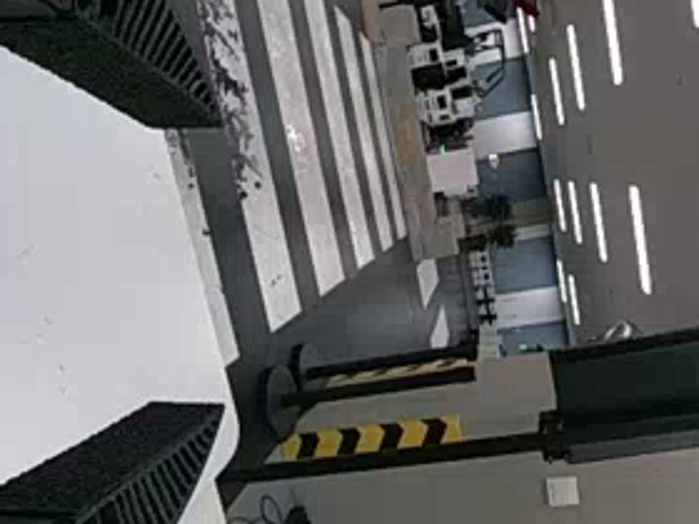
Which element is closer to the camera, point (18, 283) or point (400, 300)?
point (18, 283)

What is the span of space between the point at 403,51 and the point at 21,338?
7.839 m

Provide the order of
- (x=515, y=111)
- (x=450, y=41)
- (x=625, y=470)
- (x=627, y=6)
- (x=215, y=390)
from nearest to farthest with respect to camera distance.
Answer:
(x=215, y=390) → (x=625, y=470) → (x=627, y=6) → (x=450, y=41) → (x=515, y=111)

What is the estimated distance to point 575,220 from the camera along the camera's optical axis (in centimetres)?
1015.5

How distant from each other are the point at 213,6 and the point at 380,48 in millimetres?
4481

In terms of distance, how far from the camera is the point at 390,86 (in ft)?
22.481

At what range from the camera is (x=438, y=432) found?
2.242m

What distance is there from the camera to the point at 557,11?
8.590m

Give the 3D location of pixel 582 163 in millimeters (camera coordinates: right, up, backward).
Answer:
(3932, 1663, -8708)

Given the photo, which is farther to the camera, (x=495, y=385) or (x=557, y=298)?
(x=557, y=298)

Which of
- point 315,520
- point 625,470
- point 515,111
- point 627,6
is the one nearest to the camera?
point 625,470

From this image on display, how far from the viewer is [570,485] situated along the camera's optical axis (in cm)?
213.7

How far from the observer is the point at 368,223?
4.660m

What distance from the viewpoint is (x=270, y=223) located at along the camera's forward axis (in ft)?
8.965

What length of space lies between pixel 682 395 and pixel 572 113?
8532 millimetres

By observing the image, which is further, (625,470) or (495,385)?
(495,385)

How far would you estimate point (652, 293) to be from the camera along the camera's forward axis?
5.717 meters

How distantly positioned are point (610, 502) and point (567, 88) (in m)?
8.210

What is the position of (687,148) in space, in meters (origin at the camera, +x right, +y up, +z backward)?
(2.747, 0.927, -4.088)

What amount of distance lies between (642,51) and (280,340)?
4.446 meters

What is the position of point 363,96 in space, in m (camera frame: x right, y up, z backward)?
(0.150, 1.613, -5.285)

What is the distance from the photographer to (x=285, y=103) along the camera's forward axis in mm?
3214

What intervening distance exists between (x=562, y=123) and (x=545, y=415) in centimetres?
959.3
